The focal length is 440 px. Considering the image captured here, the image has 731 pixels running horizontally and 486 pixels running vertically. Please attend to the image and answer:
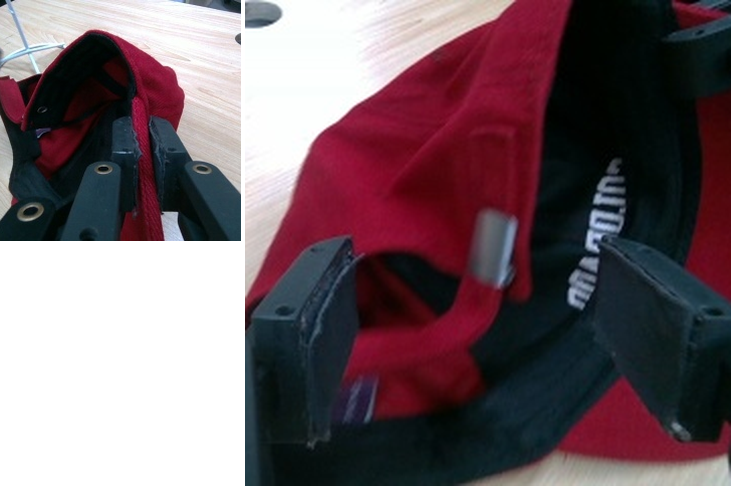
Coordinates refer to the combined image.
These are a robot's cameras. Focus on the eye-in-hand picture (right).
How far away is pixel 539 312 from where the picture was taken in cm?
20.2

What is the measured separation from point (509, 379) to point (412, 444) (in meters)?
0.05

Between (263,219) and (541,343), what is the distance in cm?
16.4

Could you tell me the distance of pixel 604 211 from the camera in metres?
0.20

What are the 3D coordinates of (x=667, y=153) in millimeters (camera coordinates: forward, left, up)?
(176, -67, 34)

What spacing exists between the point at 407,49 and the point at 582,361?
0.951 feet

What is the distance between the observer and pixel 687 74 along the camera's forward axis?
153 mm

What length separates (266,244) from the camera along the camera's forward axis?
0.739 feet

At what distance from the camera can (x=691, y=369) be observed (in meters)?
0.07

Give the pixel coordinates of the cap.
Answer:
(436,171)

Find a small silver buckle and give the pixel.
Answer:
(497, 244)

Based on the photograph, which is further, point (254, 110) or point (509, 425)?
point (254, 110)

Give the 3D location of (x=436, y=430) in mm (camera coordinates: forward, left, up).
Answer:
(183, 22, -79)

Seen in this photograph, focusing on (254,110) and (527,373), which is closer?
(527,373)

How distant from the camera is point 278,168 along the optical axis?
25.9 centimetres

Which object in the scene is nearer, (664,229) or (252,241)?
(664,229)

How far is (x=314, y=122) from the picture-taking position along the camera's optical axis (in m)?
0.29

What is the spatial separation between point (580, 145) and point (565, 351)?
0.295 feet

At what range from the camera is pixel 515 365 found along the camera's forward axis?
7.73 inches
